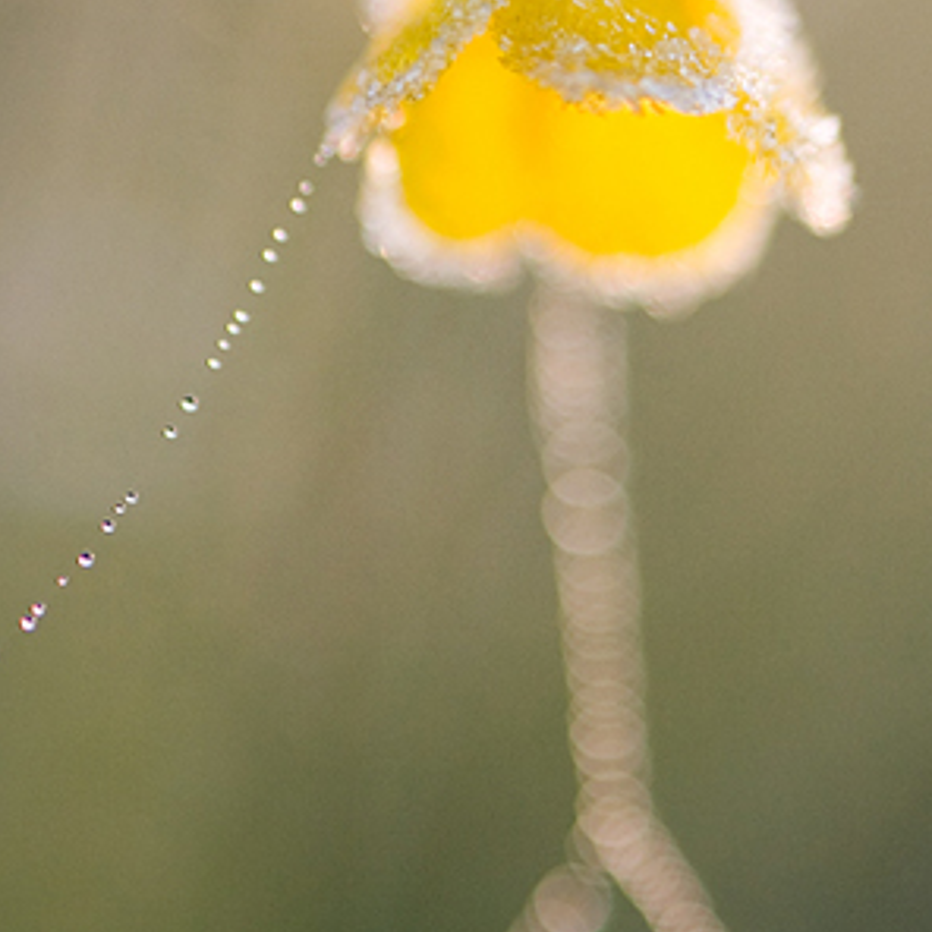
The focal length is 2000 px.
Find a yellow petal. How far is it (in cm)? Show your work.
Position in the image: (562, 165)
Edge pixels: (395, 136), (741, 193)
Size in the image = sqrt((741 - 395)**2 + (193 - 136)**2) = 351 px
Real size ~ 1.4 cm
Distance = focal length * real size / size in the image = 2000 * 1.4 / 351 = 8.0 cm
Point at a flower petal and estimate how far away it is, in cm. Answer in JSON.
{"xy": [618, 29], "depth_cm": 7.0}
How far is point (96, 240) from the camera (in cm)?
11.1
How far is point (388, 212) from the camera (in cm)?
8.2
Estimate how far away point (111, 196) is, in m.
0.111
